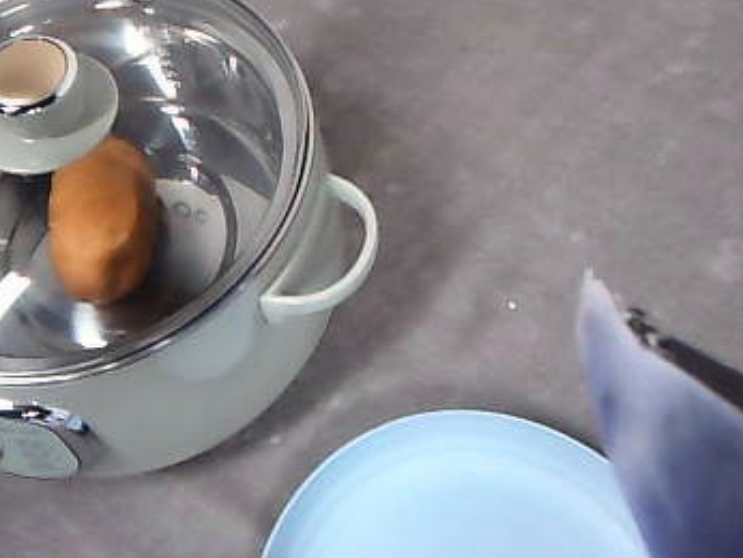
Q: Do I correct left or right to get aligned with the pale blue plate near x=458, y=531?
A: right
